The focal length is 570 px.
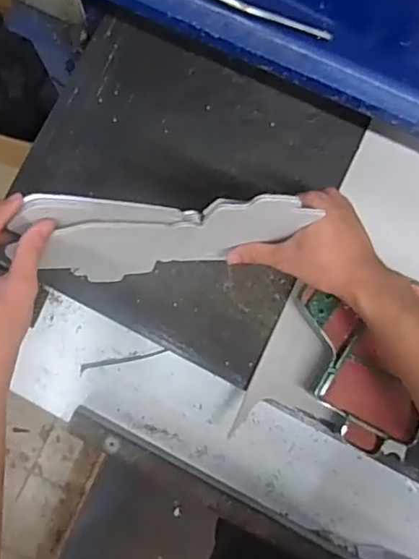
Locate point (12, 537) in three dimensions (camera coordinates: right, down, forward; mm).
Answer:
(-555, 716, 1629)

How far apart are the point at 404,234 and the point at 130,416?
34.7 cm

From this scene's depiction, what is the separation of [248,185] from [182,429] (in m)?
0.269

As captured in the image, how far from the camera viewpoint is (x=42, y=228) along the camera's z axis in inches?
17.73

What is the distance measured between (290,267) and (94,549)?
1205 millimetres

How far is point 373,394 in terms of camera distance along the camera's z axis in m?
0.580

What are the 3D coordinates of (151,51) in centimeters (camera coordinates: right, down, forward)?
(-6.6, -25.9, 62.4)

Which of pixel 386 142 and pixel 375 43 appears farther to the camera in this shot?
pixel 386 142

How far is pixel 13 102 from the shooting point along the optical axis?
137.2 centimetres

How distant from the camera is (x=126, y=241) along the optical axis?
0.558 m

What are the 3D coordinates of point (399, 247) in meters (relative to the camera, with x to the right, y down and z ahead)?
(0.196, -0.036, 0.619)

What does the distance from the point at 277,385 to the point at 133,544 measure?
102.7 cm

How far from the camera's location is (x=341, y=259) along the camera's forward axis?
0.494 metres

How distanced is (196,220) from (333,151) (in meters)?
0.215

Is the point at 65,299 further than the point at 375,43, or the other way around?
the point at 65,299

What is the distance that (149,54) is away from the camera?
62.4 centimetres

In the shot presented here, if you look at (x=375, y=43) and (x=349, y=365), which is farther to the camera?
(x=349, y=365)

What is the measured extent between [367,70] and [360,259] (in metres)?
0.157

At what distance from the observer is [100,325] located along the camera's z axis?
0.629 meters

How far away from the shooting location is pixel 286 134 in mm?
618

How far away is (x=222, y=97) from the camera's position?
62.1cm
